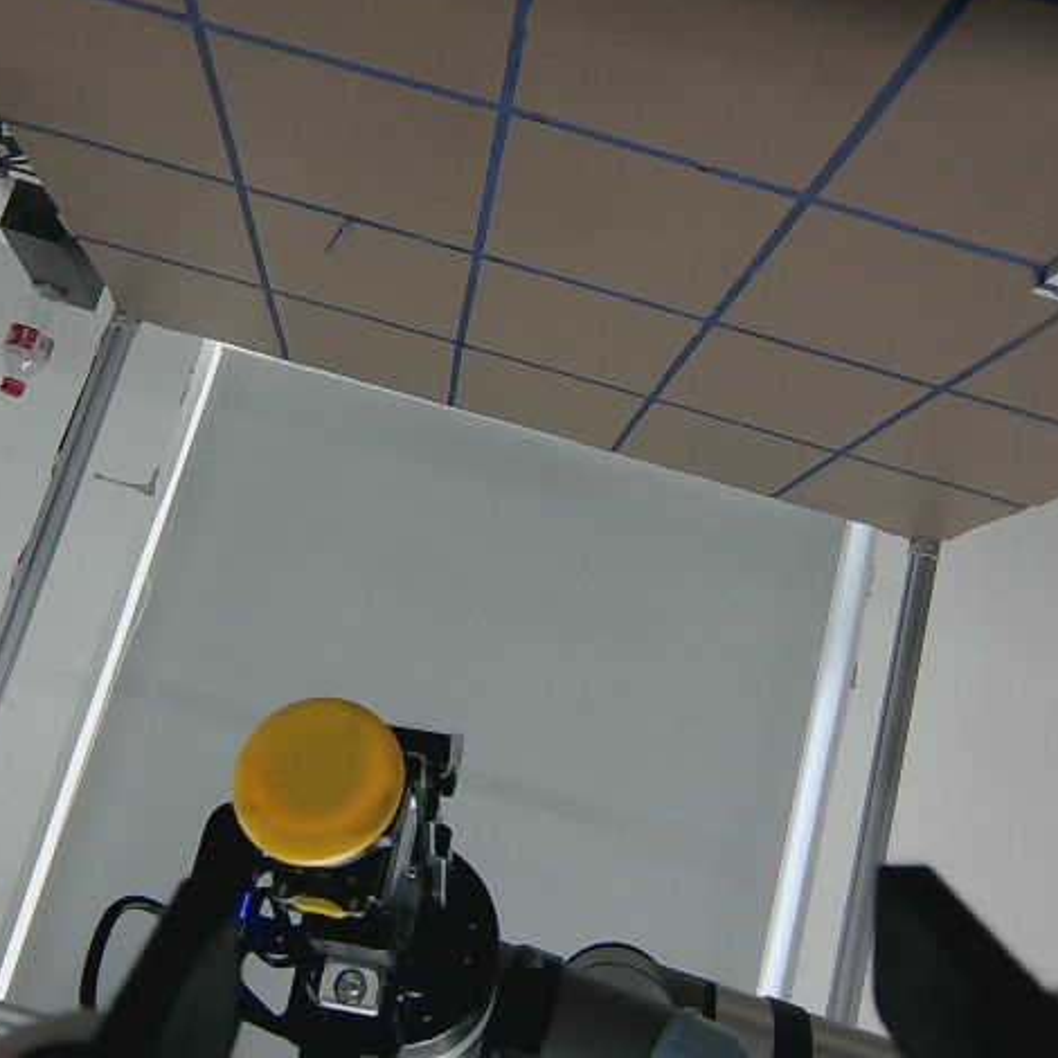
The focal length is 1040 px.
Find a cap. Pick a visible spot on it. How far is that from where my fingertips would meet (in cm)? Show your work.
Where the fingertips would meet: pixel (551, 902), depth ≈ 16.0 cm
Cap: pixel (323, 782), depth ≈ 31.5 cm
Ahead = object depth - fingertip depth = 31.5 - 16.0 = 15.5 cm
Right of the fingertips ≈ -5.9 cm
Down from the fingertips ≈ 2.2 cm
Straight-line distance = √(ahead² + right² + down²) = √(15.5² + (-5.9)² + 2.2²) = 16.7 cm
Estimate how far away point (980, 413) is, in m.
1.069
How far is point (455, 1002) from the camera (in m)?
0.394
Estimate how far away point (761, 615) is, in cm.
246.6
